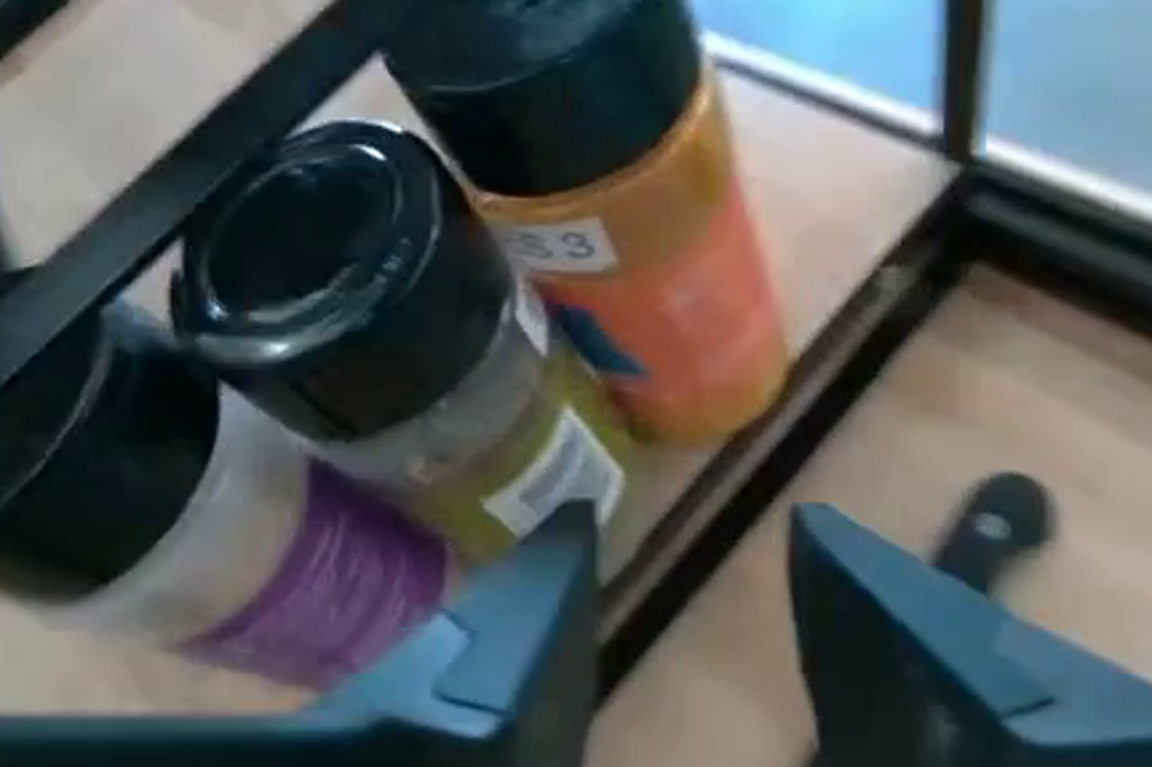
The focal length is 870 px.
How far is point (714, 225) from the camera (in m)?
0.149
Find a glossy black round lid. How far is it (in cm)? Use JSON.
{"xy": [343, 281], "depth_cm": 11.6}
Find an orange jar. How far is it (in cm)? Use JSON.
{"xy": [557, 78], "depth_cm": 11.6}
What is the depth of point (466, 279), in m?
0.124
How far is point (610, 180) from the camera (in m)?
0.130
